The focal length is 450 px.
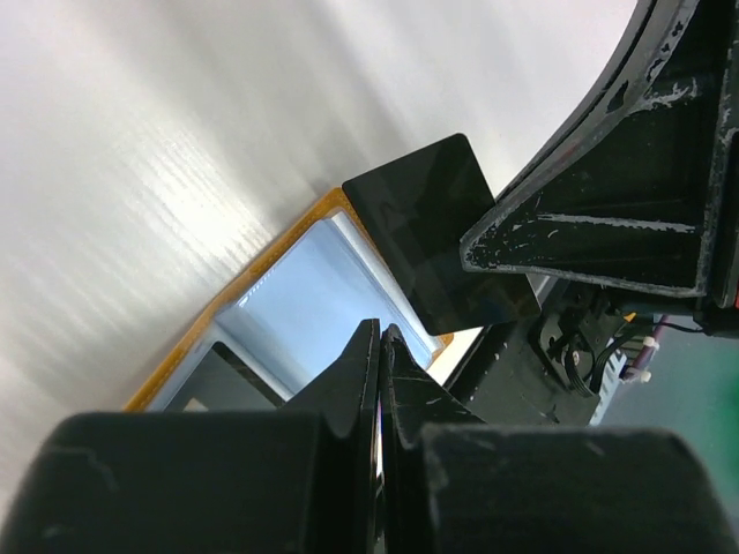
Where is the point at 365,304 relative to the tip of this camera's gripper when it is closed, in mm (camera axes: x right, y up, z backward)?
(-6, 7, -67)

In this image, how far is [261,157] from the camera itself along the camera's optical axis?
0.628ft

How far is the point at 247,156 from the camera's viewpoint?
188mm

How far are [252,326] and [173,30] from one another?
0.387 ft

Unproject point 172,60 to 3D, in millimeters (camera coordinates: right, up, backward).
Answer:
(-77, 83, -170)

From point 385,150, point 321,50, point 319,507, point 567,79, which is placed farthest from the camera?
point 567,79

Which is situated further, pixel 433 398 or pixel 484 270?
pixel 484 270

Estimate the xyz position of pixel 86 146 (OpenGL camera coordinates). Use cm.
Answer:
(-10.0, 4.6, -15.5)

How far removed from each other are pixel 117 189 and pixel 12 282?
0.145ft

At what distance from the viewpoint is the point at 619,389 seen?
0.363 metres

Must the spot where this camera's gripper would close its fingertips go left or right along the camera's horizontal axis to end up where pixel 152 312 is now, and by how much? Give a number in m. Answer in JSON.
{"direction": "left", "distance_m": 0.084}

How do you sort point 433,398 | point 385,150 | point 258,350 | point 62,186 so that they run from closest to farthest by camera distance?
point 433,398 < point 62,186 < point 258,350 < point 385,150

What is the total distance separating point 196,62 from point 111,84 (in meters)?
0.033

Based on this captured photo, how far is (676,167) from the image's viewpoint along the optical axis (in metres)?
0.132

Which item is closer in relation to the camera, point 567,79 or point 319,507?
point 319,507

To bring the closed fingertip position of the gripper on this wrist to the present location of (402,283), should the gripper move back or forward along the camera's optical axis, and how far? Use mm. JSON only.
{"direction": "forward", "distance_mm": 54}

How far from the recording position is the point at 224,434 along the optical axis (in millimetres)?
33

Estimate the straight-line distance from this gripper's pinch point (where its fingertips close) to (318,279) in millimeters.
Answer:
62

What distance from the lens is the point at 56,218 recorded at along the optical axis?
150 mm

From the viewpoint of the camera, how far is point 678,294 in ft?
0.459

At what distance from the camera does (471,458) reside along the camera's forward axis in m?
0.032

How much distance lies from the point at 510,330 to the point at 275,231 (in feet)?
0.551

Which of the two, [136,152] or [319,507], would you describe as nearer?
[319,507]

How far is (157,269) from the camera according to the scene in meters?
0.169

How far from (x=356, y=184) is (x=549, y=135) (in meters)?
0.189

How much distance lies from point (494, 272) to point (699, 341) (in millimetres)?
400

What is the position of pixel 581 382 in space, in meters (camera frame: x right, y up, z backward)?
(0.142, -0.072, -0.310)
